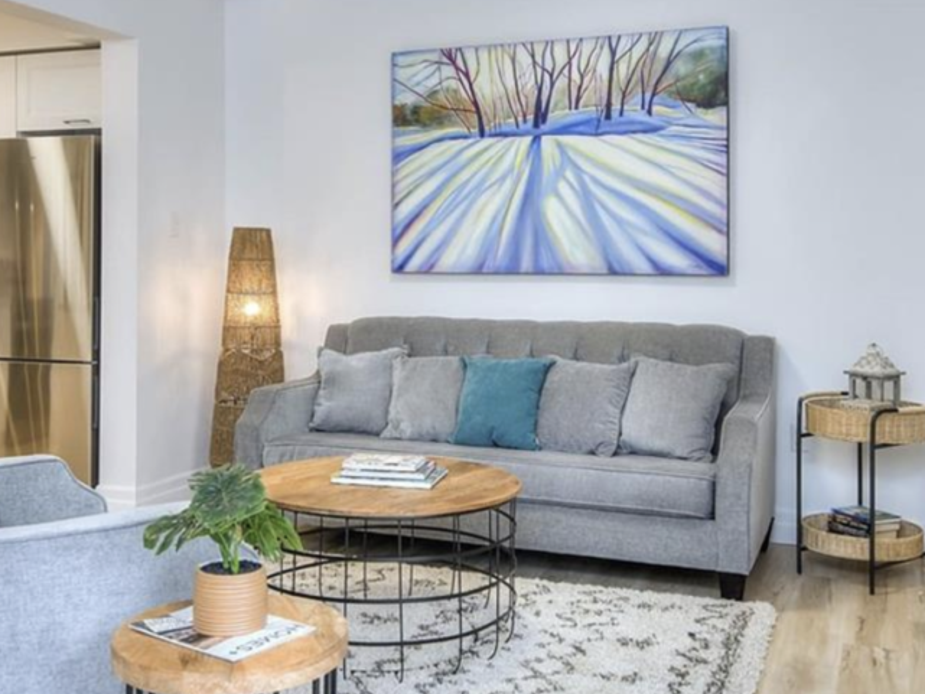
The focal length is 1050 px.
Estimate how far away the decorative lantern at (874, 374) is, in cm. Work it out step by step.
Opposite edges: (874, 342), (874, 403)
Actual span: about 23.2 cm
Apparent span = 403 - 342 = 61 px
Depth = focal length * actual span / apparent span = 1050 * 23.2 / 61 = 399.3 cm
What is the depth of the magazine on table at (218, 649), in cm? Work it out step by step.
Opposite edges: (134, 622), (294, 640)
Actual span: about 27.0 cm
Apparent span = sqrt((294 - 134)^2 + (640 - 622)^2) = 161 px
Depth = focal length * actual span / apparent span = 1050 * 27.0 / 161 = 176.1 cm
